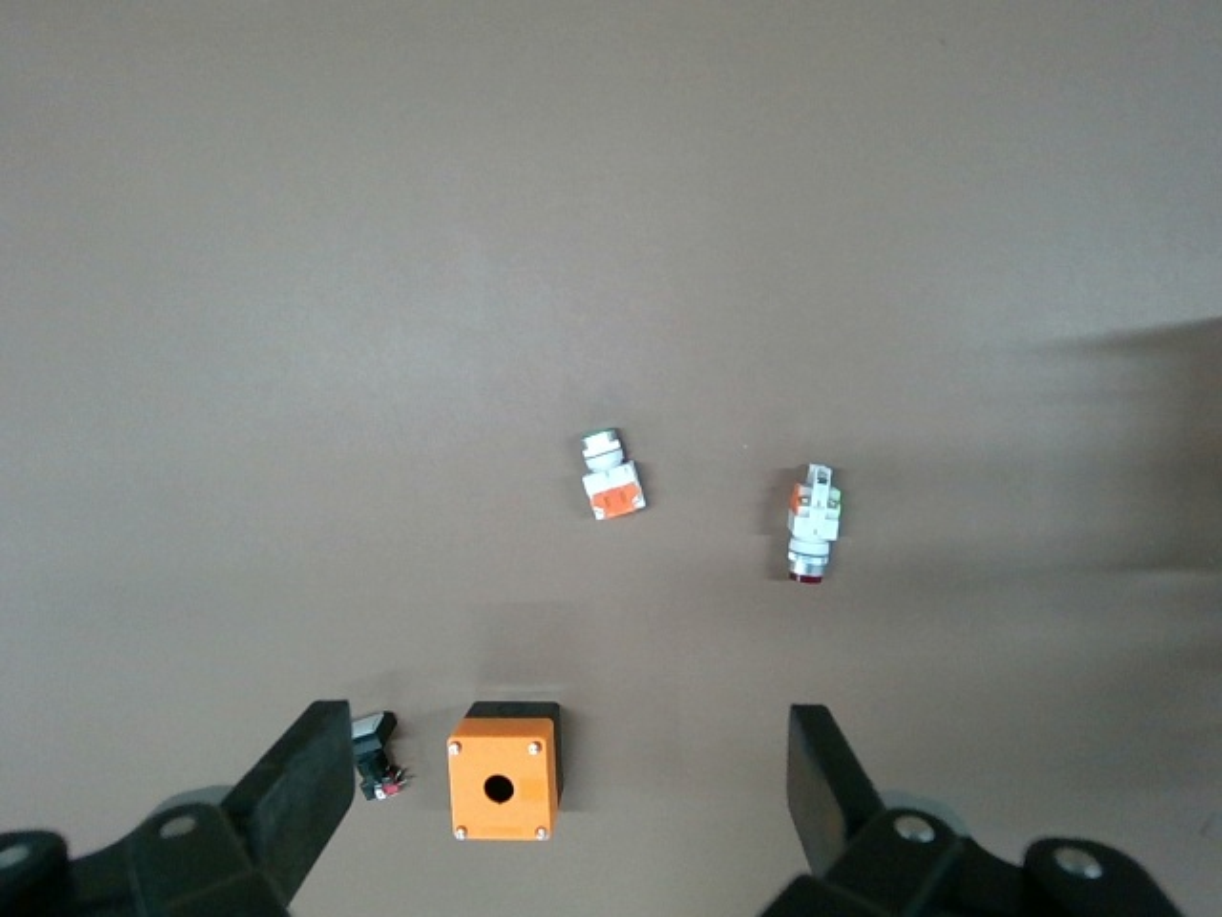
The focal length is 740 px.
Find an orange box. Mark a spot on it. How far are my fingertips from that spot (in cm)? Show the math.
Where the fingertips would meet: at (570, 746), depth ≈ 16.4 cm
Orange box: at (506, 774), depth ≈ 52.4 cm
Ahead = object depth − fingertip depth = 52.4 − 16.4 = 36.0 cm
Right of the fingertips ≈ -6.8 cm
Down from the fingertips ≈ 15.6 cm
Distance = √(ahead² + right² + down²) = √(36.0² + (-6.8)² + 15.6²) = 39.8 cm
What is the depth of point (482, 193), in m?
0.545
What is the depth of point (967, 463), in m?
0.537
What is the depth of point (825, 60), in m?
0.518
